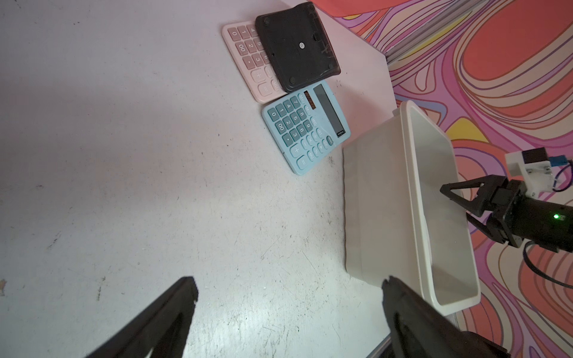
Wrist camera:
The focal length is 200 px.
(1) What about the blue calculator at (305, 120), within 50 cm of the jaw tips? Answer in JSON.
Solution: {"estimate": true}
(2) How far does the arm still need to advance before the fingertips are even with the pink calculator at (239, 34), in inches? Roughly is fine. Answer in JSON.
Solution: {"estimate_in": 12}
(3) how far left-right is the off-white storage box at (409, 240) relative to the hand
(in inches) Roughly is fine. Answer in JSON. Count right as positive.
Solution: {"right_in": 7}
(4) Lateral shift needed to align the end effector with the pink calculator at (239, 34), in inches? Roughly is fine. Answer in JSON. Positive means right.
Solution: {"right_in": -3}
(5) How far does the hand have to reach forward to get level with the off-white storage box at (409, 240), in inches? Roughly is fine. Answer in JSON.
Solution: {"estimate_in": 6}
